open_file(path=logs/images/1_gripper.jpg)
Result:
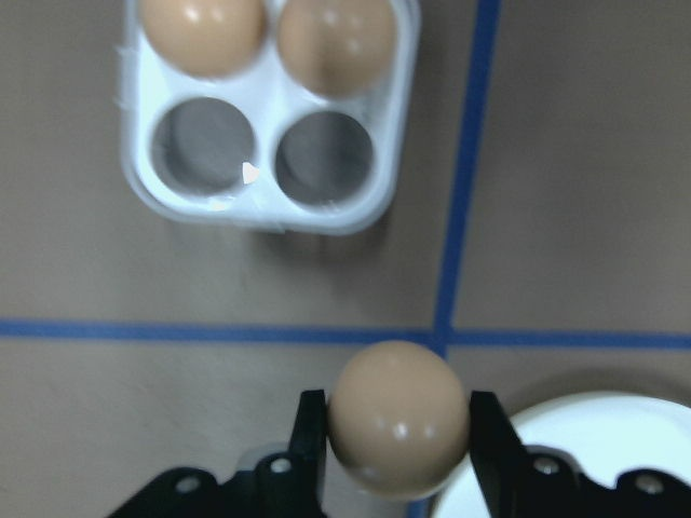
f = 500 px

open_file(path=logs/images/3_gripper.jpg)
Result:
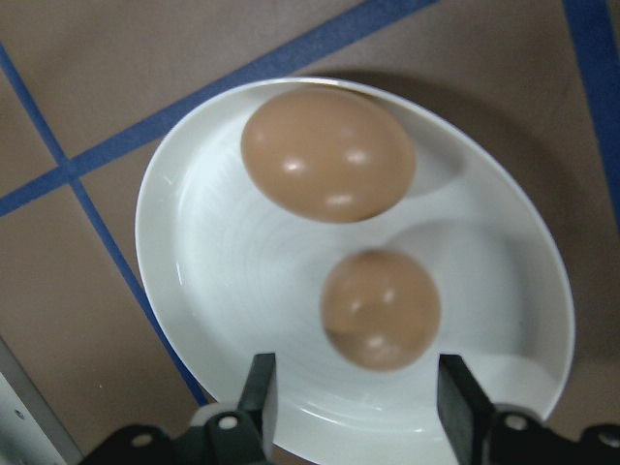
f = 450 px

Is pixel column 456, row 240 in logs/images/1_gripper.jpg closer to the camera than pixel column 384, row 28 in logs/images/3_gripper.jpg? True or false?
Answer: False
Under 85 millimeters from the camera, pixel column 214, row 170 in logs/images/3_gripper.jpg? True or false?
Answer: False
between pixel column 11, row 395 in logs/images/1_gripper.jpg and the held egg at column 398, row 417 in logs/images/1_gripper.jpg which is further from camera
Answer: Pixel column 11, row 395 in logs/images/1_gripper.jpg
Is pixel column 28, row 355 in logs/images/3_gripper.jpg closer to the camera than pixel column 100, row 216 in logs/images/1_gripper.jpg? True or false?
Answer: False
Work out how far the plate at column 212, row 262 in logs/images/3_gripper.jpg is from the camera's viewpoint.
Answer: Roughly 224 millimeters
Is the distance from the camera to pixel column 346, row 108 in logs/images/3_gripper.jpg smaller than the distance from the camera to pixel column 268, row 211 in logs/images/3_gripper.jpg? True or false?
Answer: True
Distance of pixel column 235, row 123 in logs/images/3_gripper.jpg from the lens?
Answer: Roughly 180 millimeters
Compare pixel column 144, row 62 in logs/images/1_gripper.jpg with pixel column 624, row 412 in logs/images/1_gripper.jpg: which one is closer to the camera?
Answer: Pixel column 144, row 62 in logs/images/1_gripper.jpg
